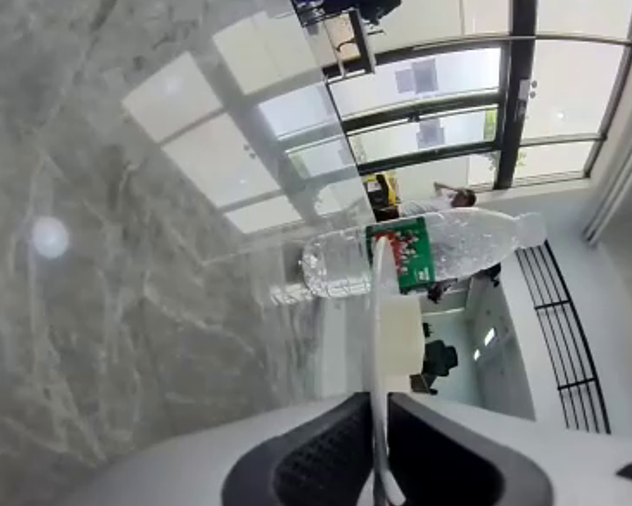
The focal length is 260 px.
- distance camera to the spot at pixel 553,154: 3.15 meters.
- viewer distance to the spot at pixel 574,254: 3.68 meters.
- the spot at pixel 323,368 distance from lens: 0.24 meters.
